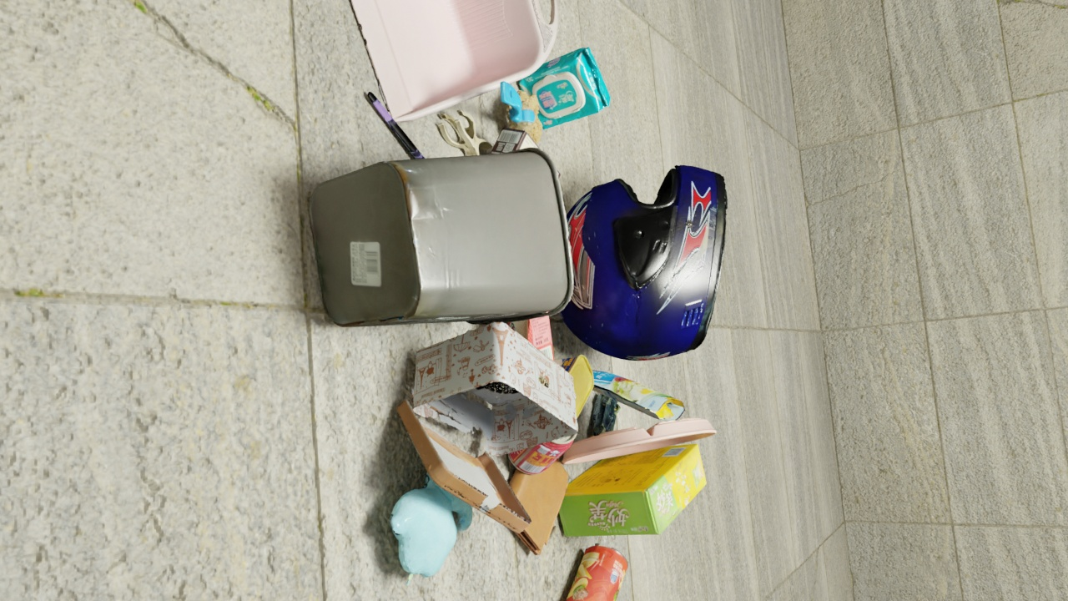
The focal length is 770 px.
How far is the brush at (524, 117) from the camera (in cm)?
105.2
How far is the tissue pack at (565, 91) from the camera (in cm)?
117.2
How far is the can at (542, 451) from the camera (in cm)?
101.4
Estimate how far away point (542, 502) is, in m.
1.04
